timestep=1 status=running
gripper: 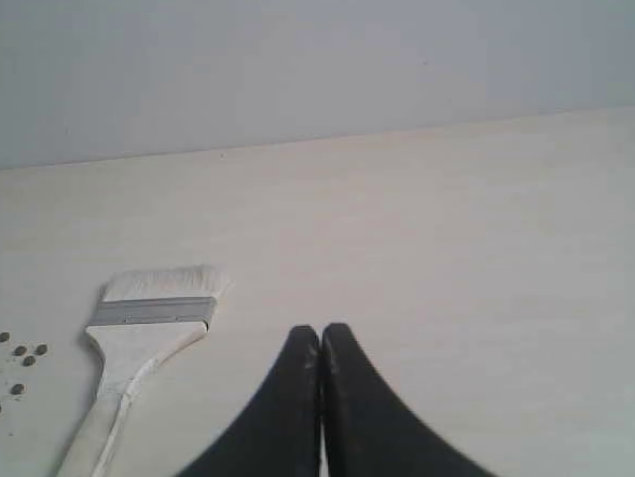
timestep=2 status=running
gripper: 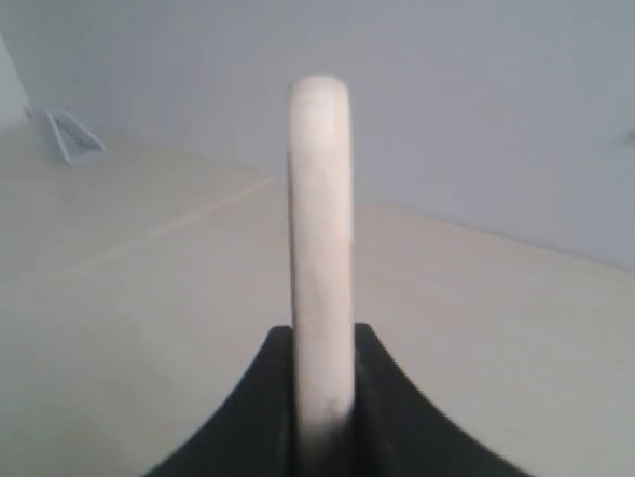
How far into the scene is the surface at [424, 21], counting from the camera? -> Around 0.515 m
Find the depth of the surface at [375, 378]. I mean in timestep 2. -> Around 0.093 m
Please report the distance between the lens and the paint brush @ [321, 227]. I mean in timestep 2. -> Around 0.082 m
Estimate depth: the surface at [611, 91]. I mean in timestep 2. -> Around 0.421 m
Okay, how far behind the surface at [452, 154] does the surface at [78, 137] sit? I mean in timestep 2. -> Around 0.592 m
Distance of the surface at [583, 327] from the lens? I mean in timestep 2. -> Around 0.428 m
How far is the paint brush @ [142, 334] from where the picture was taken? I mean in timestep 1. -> Around 0.402 m
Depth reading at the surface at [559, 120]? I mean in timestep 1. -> Around 0.655 m
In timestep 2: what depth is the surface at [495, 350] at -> Around 0.422 m
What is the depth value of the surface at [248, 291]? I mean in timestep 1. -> Around 0.438 m
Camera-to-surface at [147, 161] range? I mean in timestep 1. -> Around 0.662 m
